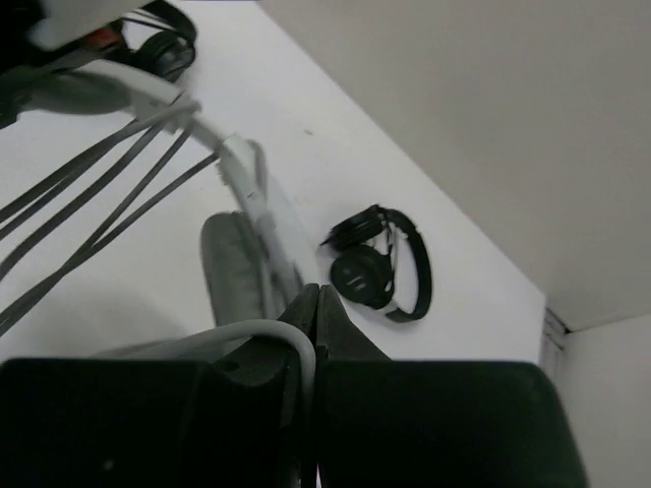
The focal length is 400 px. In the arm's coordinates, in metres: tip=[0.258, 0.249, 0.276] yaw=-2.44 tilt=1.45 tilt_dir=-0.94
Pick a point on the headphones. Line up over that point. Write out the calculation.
Headphones: at (362, 273)
Where the gripper would land: (176, 402)
Gap right in the picture: about 0.168 m
Gap up in the picture: about 0.149 m
Picture right, in the arm's axes = (cos(yaw), sin(yaw)) = (cos(-2.44), sin(-2.44)) = (-0.764, -0.645)
Picture up, in the arm's axes = (-sin(yaw), cos(yaw)) = (0.645, -0.764)
Move = gap right * picture right + gap up * picture up = 0.168 * (-0.764, -0.645) + 0.149 * (0.645, -0.764) = (-0.032, -0.222) m
Target = tip + move = (0.258, 0.249) + (-0.032, -0.222) = (0.226, 0.027) m
Length of the move = sqrt((-0.032)^2 + (-0.222)^2) = 0.224 m
Already lined up (within 0.02 m)? 0.224 >= 0.02, so no
